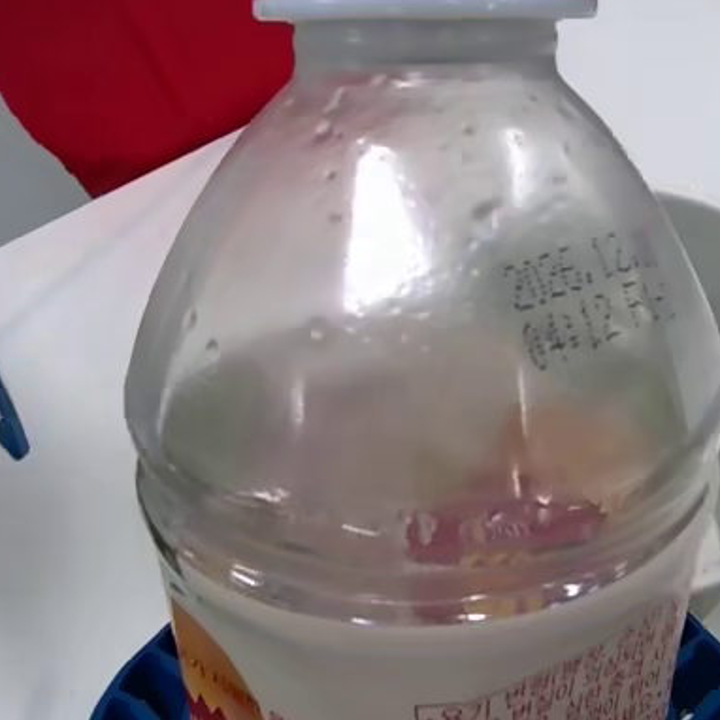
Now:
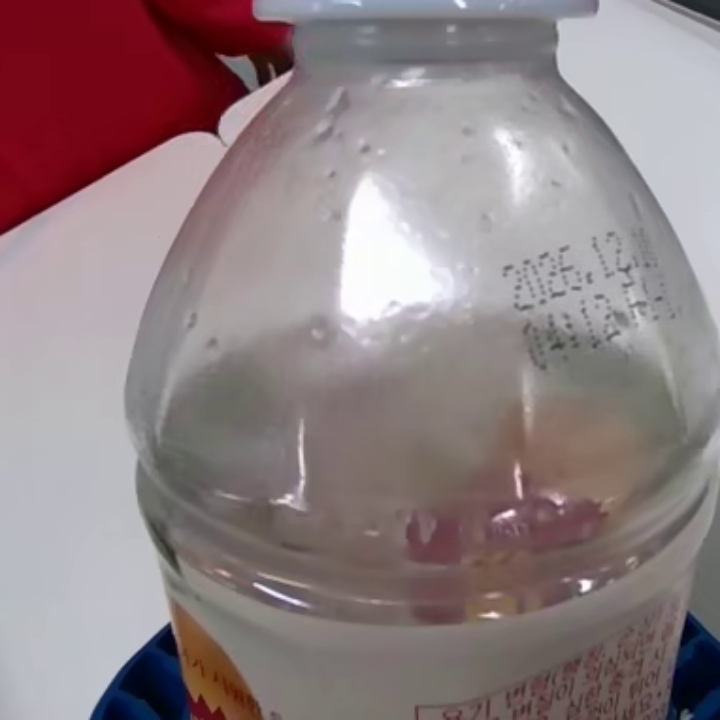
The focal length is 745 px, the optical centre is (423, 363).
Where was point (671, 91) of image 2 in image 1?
out of view
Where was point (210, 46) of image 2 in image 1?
hidden
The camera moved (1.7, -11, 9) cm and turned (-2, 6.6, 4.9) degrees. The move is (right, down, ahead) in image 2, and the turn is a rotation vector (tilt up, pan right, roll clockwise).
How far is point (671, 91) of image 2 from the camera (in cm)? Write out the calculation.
Match in image 1: out of view, so can't triangulate
Depth: about 65.2 cm
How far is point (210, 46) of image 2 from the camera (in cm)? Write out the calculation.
Match in image 1: hidden, so can't triangulate
Depth: about 80.0 cm
